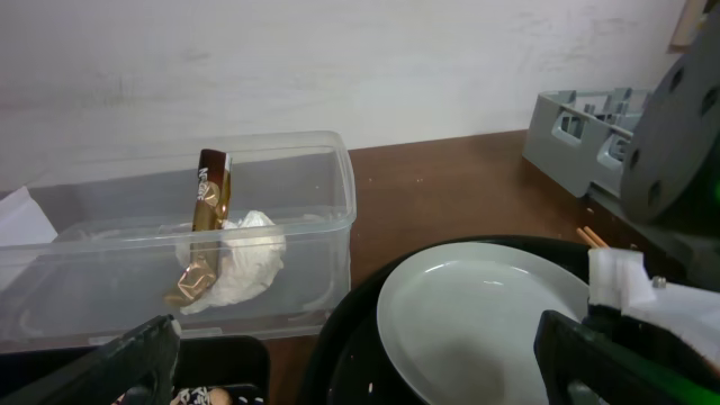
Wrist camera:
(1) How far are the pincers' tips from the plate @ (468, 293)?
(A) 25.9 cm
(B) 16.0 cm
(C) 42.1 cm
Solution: A
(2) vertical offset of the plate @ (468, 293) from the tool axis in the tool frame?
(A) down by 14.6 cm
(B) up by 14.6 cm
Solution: A
